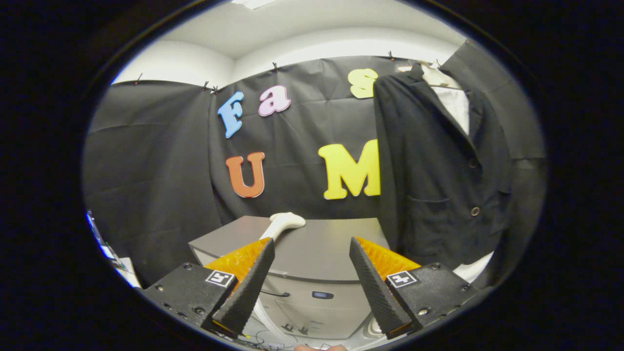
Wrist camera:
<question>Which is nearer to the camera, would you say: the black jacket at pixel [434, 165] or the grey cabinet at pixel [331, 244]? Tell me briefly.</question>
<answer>The black jacket is in front.</answer>
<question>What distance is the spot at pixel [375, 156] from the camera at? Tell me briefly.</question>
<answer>It's 71.4 cm away.</answer>
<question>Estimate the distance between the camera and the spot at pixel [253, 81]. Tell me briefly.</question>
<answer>About 83.3 cm from the camera.</answer>
